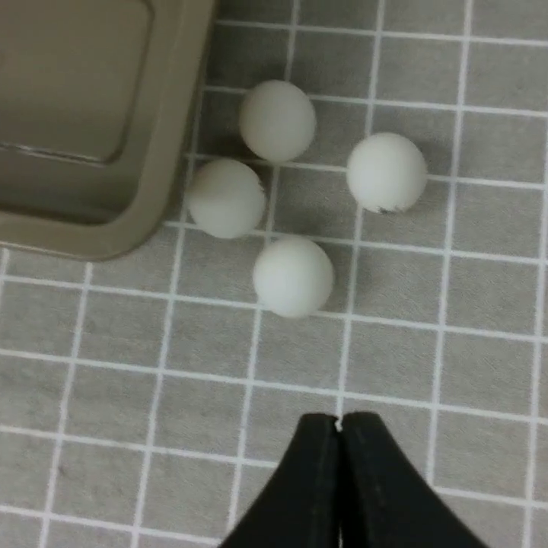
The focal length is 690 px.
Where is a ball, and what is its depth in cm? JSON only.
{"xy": [278, 120], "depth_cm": 34.6}
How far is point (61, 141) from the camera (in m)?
0.391
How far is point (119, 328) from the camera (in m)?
0.372
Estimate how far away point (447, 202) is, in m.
0.366
